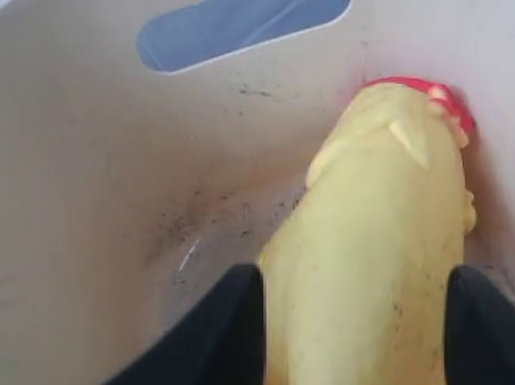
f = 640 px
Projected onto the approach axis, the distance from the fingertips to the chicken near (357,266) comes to 1.8 inches.
